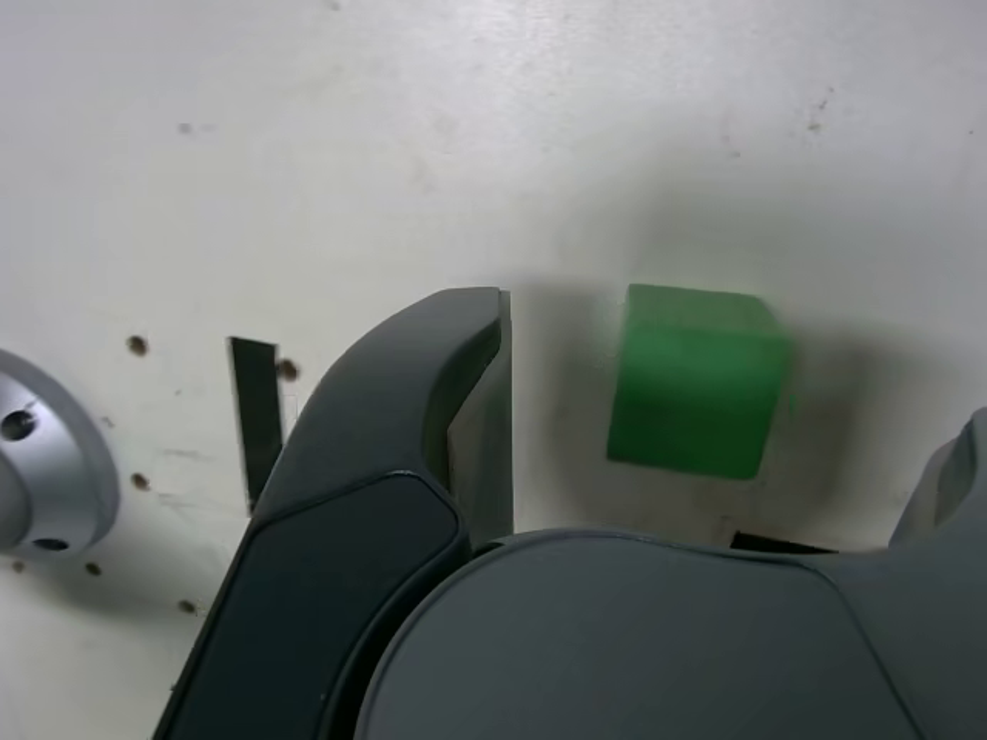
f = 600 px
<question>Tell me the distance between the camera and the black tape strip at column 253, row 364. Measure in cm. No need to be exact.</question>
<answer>Somewhere near 23 cm.</answer>
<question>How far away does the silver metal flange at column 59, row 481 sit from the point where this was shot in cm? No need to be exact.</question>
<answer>Approximately 25 cm.</answer>
